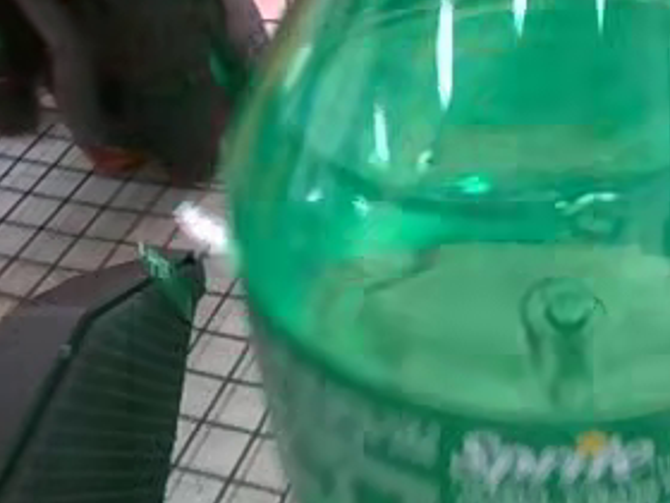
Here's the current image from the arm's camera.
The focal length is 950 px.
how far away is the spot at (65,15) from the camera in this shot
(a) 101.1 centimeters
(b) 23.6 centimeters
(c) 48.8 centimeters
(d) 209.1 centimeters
b
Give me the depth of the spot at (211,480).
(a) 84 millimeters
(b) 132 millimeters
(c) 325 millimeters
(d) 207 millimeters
d
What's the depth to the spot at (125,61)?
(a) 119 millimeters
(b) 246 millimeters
b
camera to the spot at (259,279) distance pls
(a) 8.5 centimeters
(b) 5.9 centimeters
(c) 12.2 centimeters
a
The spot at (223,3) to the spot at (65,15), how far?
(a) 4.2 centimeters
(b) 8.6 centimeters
a
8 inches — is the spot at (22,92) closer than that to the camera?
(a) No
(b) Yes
a
